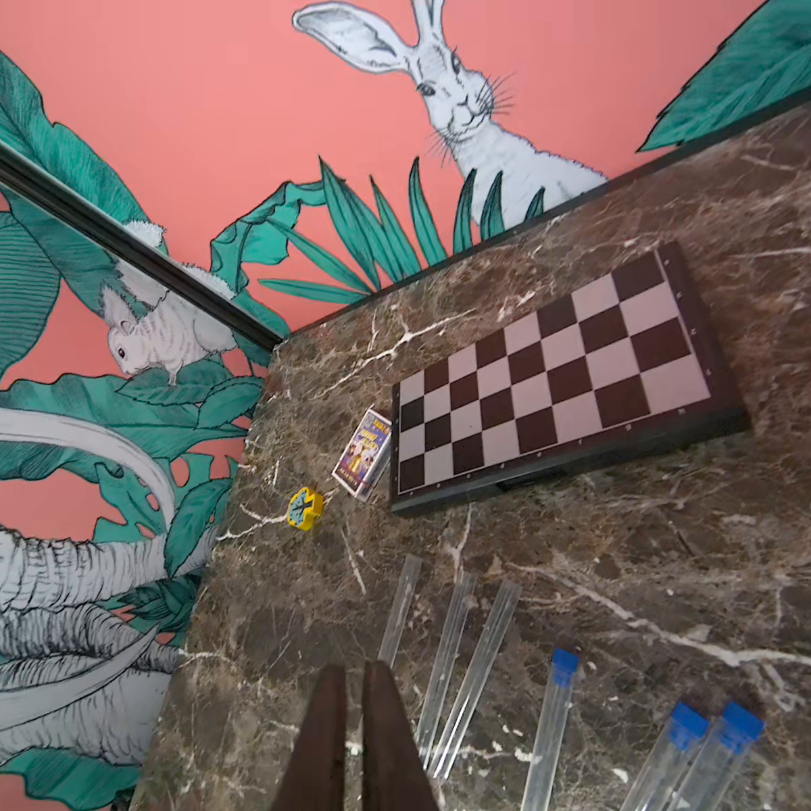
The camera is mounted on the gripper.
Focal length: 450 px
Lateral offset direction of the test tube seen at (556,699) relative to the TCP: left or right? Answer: right
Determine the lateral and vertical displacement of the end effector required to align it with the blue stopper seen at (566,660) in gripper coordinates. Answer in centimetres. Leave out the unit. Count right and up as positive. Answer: (14.3, -18.4)
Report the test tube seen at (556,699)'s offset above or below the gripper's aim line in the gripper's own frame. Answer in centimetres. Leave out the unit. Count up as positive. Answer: -20.6
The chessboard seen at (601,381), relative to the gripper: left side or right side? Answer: right
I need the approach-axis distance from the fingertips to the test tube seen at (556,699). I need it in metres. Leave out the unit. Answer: 0.132
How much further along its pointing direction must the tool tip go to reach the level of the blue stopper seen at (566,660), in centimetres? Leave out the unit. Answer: 14.3
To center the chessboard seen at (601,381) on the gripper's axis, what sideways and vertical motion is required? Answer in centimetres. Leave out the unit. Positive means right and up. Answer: (18.8, -4.3)
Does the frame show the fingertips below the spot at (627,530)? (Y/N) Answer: Y
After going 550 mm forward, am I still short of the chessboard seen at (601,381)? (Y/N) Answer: N
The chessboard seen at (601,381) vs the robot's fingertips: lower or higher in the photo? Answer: higher
